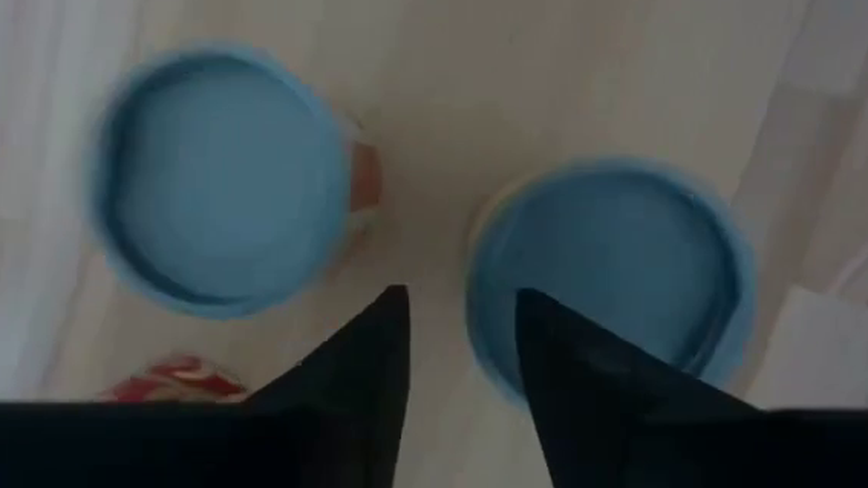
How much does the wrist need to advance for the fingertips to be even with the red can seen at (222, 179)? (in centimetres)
2.0
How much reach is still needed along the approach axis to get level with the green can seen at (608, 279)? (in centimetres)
1.2
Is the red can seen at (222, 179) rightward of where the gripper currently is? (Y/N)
N
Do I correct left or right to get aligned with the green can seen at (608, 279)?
right
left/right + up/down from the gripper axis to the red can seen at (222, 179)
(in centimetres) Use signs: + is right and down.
-6.0, -2.6
